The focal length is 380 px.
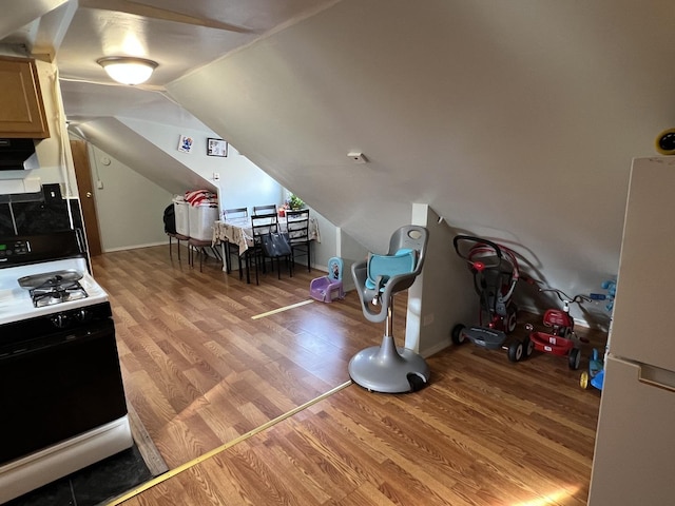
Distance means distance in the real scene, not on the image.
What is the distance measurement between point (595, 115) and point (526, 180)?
0.58 m

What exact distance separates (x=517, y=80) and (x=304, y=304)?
10.8 ft

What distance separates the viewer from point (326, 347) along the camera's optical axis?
10.7 feet

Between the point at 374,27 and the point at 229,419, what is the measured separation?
2.24 metres

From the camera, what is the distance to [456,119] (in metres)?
1.75

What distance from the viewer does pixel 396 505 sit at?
1746 mm

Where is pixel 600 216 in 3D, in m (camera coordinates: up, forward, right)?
(0.20, 2.05, 1.41)

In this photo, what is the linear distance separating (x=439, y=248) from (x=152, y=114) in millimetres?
3578

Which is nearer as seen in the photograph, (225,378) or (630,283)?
(630,283)

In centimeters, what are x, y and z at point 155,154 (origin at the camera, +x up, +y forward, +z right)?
(137, 528, -252)

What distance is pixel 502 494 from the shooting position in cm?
179

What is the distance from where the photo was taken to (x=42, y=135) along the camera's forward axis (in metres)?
2.05

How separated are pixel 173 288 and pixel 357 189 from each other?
3011 millimetres

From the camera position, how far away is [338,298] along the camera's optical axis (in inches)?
174

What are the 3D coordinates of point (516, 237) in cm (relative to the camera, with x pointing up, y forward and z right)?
(11, 280, 131)

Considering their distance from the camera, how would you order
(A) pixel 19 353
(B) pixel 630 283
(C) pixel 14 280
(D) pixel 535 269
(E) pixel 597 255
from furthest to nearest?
(D) pixel 535 269, (E) pixel 597 255, (C) pixel 14 280, (A) pixel 19 353, (B) pixel 630 283

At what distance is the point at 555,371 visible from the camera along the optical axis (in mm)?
2857

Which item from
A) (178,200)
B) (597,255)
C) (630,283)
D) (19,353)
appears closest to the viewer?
(630,283)

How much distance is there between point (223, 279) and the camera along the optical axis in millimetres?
5211

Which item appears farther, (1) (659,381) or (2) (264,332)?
(2) (264,332)

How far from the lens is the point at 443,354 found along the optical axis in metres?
3.12

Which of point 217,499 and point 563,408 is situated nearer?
point 217,499

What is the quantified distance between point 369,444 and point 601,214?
177cm
